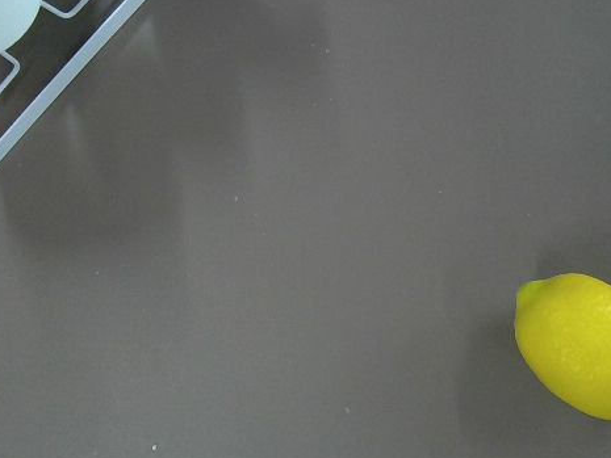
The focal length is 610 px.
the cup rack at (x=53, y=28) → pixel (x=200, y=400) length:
26.7 cm
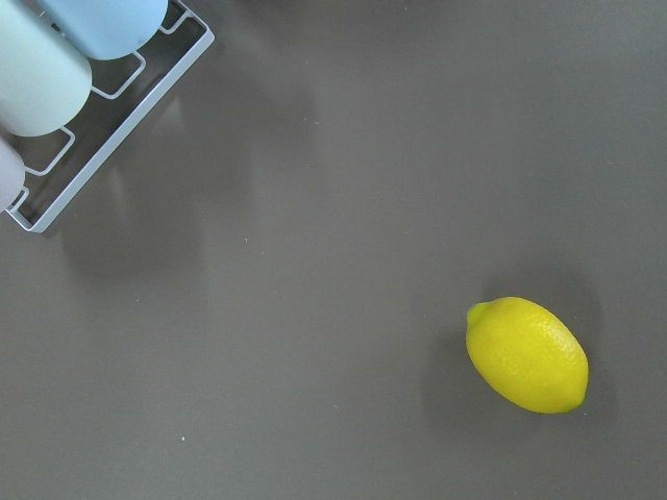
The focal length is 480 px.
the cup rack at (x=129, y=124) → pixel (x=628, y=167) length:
40.1 cm
